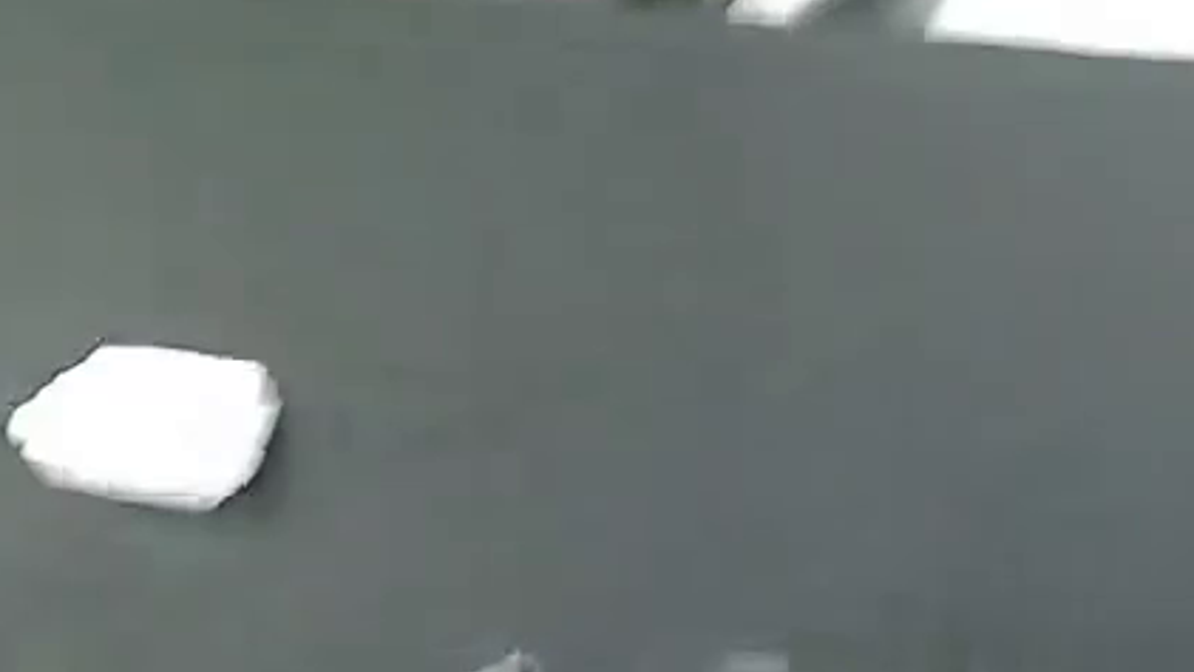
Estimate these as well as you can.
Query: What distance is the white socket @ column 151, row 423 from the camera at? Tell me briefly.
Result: About 0.334 m.
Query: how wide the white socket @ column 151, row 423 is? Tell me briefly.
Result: About 0.043 m.
